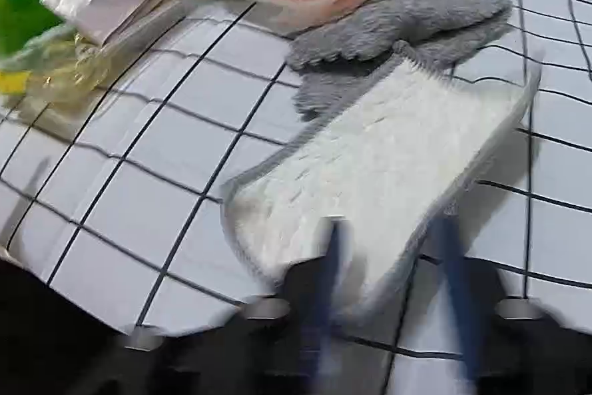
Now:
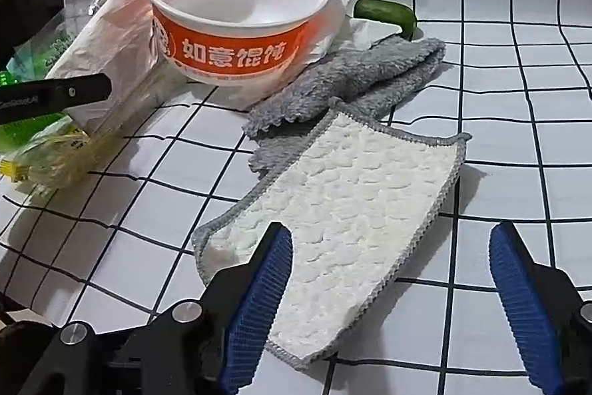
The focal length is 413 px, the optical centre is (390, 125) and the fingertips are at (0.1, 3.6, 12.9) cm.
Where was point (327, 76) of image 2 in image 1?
[395, 14]
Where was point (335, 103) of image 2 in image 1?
[402, 47]
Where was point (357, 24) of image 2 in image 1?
out of view
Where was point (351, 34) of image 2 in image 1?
out of view
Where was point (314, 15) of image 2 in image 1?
out of view
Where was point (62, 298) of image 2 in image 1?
[47, 241]
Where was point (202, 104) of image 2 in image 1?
[236, 22]
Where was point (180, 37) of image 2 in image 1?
out of view
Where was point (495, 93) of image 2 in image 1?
[557, 67]
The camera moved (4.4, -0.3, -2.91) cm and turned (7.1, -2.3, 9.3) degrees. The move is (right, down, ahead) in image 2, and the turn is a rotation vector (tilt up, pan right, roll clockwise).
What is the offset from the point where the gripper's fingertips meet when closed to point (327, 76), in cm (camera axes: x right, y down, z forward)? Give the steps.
Same point in image 1: (395, 14)
Lens distortion: small
Corrected for the turn = (395, 14) rotated by (-7.1, 2.3, -9.3) degrees = (398, 66)
Parallax in x = 398 - 327 = 71 px
Pixels from centre = 398 - 390 = 8 px
Depth = (focal length · move right - pixels from centre · move ahead) / parallax = (413 · 4.4 - 8 · (-2.91)) / 71 = (1817.2 - (-23.28)) / 71 = 1840.48 / 71 = 25.9 cm
Right of the camera = (x - centre x) · depth / focal length = (327 - 390) · 25.9 / 413 = -4.0 cm
Down from the camera = (y - centre y) · depth / focal length = (76 - 125) · 25.9 / 413 = -3.1 cm
From the fingertips = (right, down, depth) - fingertips = (-4.0, -3.1, 25.9) - (0.1, 3.6, 12.9) = (-4.1, -6.7, 13.0) cm
Would the fingertips close on that exact spot? no
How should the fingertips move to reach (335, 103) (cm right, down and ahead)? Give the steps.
Same point in image 1: (402, 47)
Lens distortion: small
Corrected for the turn = (402, 47) rotated by (-7.1, 2.3, -9.3) degrees = (410, 97)
Parallax in x = 410 - 335 = 75 px
Pixels from centre = 410 - 390 = 20 px
Depth = (focal length · move right - pixels from centre · move ahead) / parallax = (413 · 4.4 - 20 · (-2.91)) / 75 = (1817.2 - (-58.2)) / 75 = 1875.4 / 75 = 25.0 cm
Right of the camera = (x - centre x) · depth / focal length = (335 - 390) · 25.0 / 413 = -3.3 cm
Down from the camera = (y - centre y) · depth / focal length = (103 - 125) · 25.0 / 413 = -1.3 cm
From the fingertips = (right, down, depth) - fingertips = (-3.3, -1.3, 25.0) - (0.1, 3.6, 12.9) = (-3.4, -4.9, 12.1) cm
Would the fingertips close on that exact spot? no
